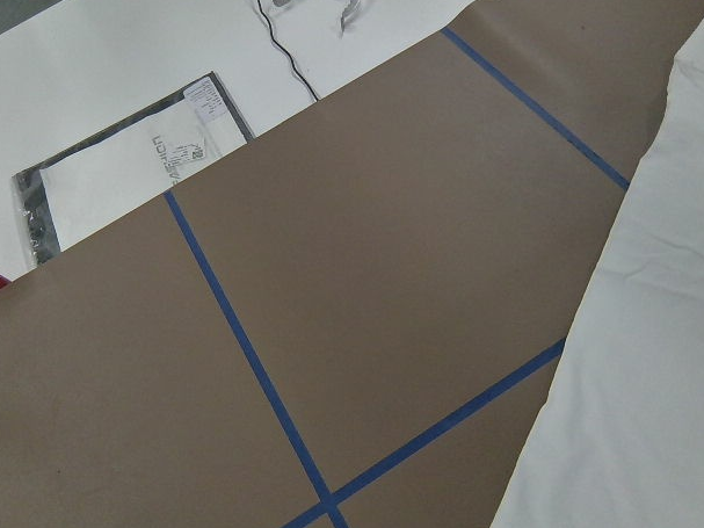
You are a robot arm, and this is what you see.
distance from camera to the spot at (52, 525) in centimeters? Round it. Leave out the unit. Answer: 48
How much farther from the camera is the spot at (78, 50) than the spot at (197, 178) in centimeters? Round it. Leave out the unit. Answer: 34
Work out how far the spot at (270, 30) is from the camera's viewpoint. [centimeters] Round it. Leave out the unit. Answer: 90
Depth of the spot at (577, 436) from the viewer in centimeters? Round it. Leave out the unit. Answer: 44
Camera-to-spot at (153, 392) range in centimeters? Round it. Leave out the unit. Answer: 52
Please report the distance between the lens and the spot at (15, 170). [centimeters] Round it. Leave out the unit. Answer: 86
